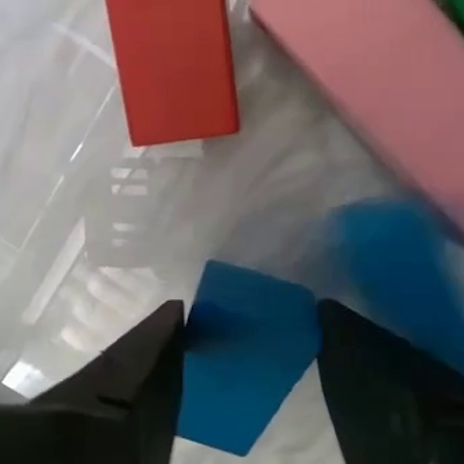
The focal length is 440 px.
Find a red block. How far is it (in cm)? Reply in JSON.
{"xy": [172, 68], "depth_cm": 9.0}
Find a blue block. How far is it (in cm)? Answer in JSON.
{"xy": [242, 357], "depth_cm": 10.0}
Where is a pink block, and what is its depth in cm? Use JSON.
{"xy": [411, 116], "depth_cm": 8.7}
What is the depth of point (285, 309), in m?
0.100
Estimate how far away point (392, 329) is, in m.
0.102
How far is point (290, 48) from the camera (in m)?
0.087
